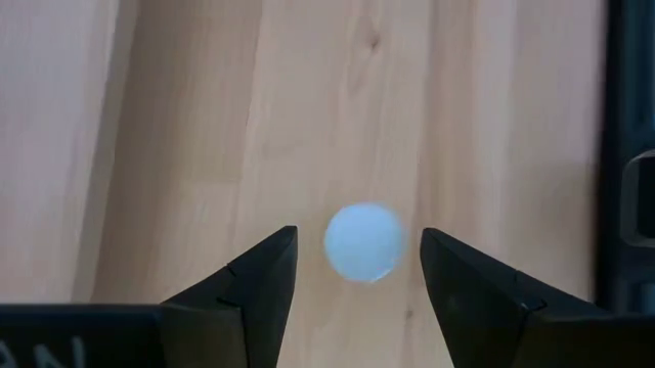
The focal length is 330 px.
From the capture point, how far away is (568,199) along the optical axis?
0.580 ft

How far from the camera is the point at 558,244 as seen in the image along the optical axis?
0.175 meters

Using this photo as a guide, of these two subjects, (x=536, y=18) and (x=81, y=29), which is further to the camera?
(x=536, y=18)

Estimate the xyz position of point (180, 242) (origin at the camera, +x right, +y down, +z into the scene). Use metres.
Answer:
(-0.080, 0.030, 0.177)

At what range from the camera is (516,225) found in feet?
0.576

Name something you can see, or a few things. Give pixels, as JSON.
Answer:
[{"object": "white cap", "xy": [364, 242]}]

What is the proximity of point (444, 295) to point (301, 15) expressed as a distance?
167mm

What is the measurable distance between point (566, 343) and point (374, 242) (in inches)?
2.99

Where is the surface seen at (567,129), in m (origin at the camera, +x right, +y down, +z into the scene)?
(0.130, -0.032, 0.180)

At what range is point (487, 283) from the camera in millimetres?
67

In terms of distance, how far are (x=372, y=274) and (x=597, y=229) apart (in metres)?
0.141

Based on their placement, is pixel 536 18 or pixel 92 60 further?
pixel 536 18

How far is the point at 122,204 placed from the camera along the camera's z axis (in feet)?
0.588

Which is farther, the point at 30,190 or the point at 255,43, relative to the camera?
the point at 255,43

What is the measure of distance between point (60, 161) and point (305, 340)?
0.139m

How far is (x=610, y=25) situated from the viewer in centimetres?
18.5

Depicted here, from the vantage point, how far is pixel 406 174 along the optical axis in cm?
17.8

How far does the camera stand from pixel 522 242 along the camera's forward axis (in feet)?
0.573
